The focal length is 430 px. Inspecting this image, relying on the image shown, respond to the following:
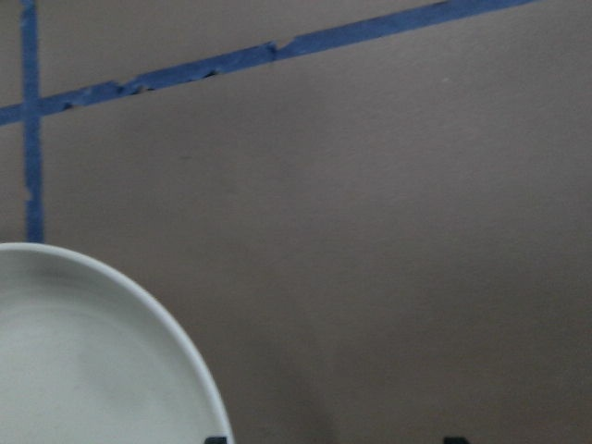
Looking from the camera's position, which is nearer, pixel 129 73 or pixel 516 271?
pixel 516 271

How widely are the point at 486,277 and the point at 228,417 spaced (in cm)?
12.1

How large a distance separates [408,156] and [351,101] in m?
0.04

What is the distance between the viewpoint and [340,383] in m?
0.17

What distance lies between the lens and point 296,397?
17.6 cm

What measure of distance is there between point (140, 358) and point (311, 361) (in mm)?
74

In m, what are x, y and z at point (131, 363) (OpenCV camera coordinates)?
(-0.072, 0.063, 0.186)

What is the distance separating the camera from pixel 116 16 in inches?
8.50

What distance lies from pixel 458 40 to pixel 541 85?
0.04 metres

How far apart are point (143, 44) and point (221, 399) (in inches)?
6.74

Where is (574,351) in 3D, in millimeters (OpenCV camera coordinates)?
(106, 50, 162)

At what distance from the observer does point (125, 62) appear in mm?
212

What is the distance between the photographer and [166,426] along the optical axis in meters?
0.18

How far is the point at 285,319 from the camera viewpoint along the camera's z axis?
0.18 m

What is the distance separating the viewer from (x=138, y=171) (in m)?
0.20

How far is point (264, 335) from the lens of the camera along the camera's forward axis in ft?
0.60

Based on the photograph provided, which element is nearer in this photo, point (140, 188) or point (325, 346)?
point (325, 346)

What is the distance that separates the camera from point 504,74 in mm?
180

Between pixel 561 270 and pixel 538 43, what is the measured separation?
0.10m

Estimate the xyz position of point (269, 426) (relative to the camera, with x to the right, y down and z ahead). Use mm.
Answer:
(-11, 85, 176)

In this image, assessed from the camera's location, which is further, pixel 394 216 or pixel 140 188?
pixel 140 188
